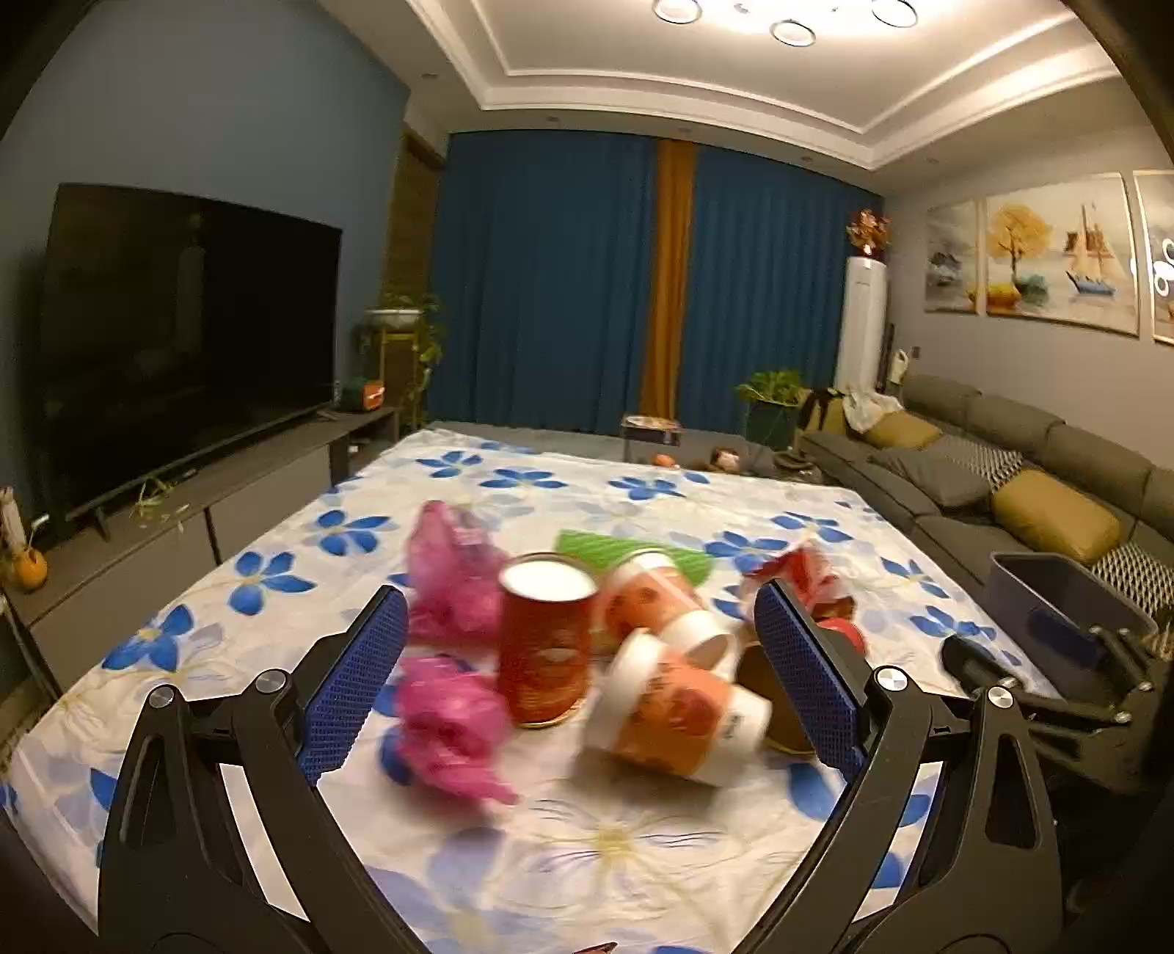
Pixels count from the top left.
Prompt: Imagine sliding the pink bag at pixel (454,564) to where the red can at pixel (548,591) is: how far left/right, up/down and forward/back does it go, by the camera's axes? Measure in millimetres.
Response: Right 64 mm, down 2 mm, back 49 mm.

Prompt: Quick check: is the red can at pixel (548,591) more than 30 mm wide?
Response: Yes.

